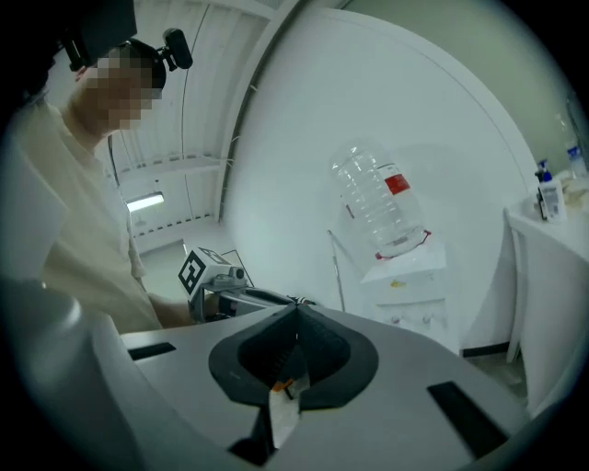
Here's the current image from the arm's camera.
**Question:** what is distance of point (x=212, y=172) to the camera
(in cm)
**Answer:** Somewhere near 206.1 centimeters.

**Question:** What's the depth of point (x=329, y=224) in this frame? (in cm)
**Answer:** 90.8 centimeters.

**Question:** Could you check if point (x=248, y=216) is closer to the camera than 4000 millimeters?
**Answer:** yes

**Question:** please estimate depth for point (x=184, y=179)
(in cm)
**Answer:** 184.8 centimeters.

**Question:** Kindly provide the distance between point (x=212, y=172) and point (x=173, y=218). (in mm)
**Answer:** The distance is about 1577 millimeters.

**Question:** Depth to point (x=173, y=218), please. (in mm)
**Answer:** That's 2537 millimeters.

